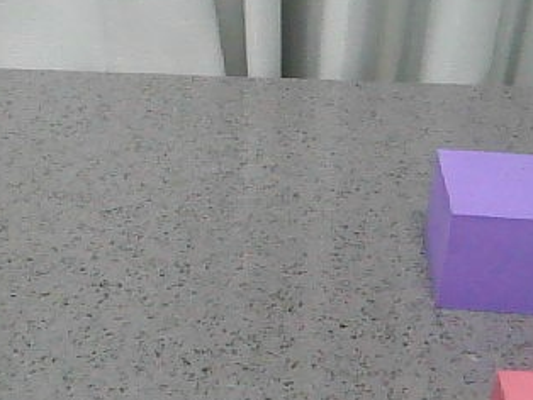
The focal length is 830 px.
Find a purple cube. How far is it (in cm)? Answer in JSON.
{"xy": [501, 212], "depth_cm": 40.1}
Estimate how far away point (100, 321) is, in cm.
40.9
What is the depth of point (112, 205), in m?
0.493
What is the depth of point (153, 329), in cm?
40.6
